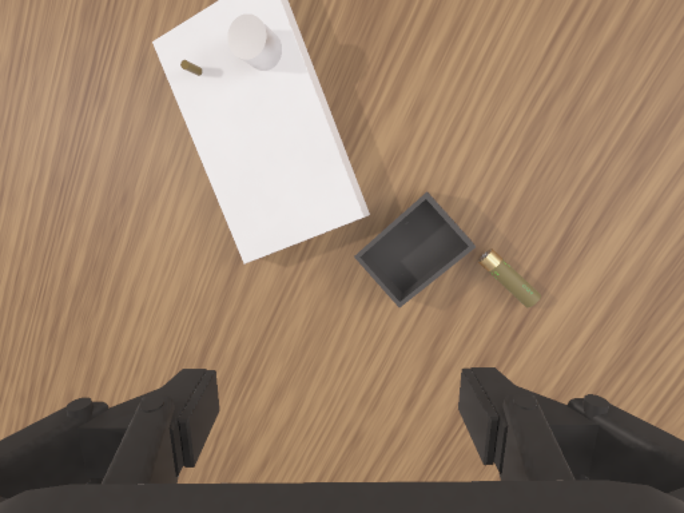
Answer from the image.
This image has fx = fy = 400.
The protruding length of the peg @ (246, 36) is 2.8 centimeters.
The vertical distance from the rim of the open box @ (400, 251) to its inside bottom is 2.6 centimeters.
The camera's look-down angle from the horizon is 73°.
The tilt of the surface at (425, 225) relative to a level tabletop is 0°.
